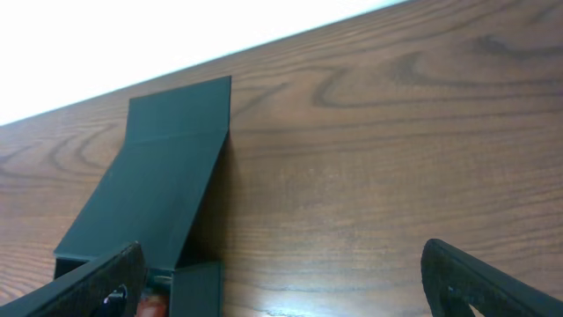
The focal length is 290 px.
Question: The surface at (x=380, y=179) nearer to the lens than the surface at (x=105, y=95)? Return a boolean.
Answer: true

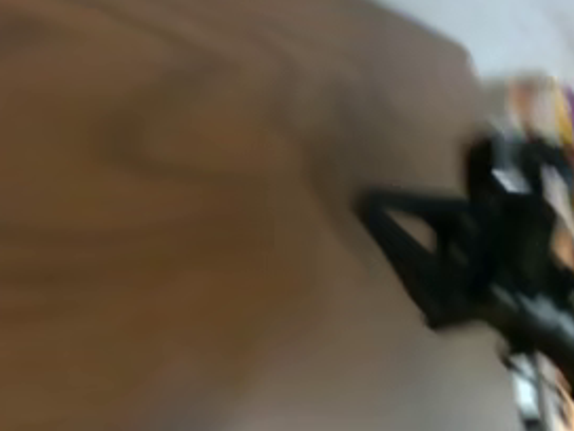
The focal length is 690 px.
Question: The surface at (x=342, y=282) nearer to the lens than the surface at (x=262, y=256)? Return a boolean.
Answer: false

